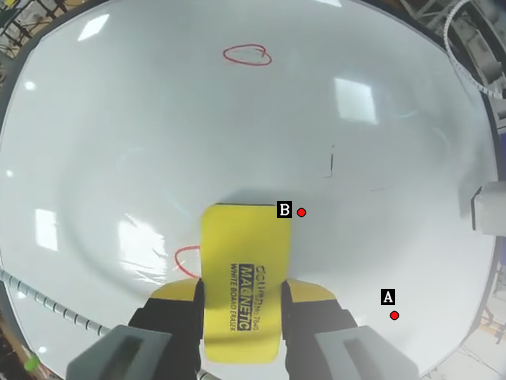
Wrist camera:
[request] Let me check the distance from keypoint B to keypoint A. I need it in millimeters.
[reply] 156
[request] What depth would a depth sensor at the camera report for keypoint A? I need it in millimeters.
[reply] 138
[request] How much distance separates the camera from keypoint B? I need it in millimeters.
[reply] 136
